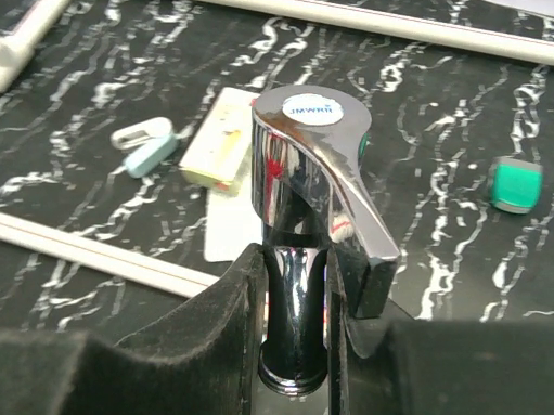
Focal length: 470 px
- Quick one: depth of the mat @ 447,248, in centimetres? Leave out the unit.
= 44.3
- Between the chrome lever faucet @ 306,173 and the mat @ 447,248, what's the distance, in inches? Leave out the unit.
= 14.9
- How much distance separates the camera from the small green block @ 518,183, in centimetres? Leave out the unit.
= 44.3
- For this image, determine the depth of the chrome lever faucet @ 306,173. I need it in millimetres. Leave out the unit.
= 104
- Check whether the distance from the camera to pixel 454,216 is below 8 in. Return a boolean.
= false
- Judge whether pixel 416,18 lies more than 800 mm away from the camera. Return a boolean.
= false
